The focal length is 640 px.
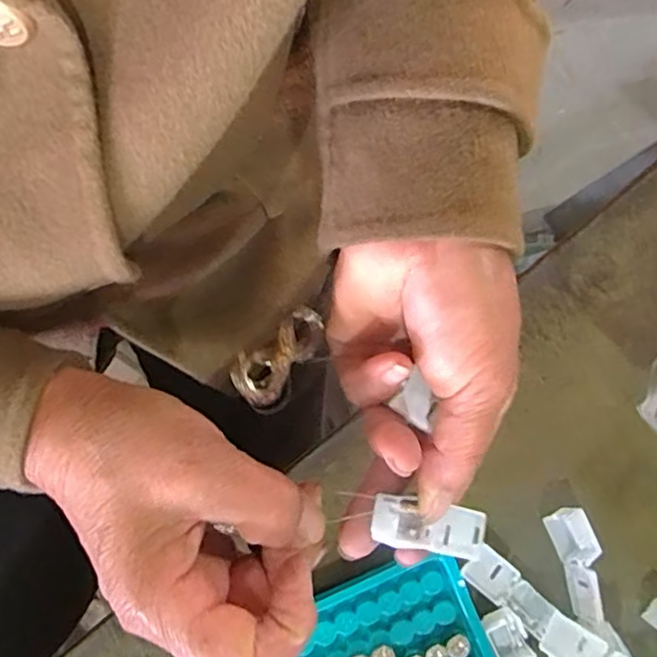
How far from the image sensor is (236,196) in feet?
1.15

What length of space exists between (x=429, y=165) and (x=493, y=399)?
0.275ft

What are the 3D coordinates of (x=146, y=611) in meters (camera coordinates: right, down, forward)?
(-0.057, 0.088, 0.199)

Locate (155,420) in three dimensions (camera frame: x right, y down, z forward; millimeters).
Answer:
(-59, 31, 217)

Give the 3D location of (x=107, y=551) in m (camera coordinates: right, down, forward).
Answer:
(-0.072, 0.072, 0.207)

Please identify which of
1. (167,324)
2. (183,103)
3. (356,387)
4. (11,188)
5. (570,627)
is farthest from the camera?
(167,324)

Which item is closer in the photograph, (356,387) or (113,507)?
(113,507)

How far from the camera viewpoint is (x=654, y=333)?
0.34 m

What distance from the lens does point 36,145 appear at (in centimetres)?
20.4

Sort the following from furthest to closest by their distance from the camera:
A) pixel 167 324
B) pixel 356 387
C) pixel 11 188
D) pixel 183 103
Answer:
pixel 167 324, pixel 356 387, pixel 11 188, pixel 183 103

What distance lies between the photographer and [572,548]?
32.1 cm

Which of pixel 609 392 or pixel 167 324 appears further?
pixel 167 324

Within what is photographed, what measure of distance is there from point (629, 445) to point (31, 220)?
30.0 centimetres

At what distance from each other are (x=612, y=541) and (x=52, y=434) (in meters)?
0.27

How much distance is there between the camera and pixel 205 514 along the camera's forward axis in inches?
8.32

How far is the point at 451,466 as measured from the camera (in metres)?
0.23

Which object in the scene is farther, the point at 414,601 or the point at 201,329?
the point at 201,329

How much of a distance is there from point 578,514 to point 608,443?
0.04 m

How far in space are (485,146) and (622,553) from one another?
229 millimetres

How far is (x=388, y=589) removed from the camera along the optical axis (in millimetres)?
311

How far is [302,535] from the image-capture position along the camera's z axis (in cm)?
22.6

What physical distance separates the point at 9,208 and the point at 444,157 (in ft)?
0.48

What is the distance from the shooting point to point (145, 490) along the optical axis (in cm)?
20.5
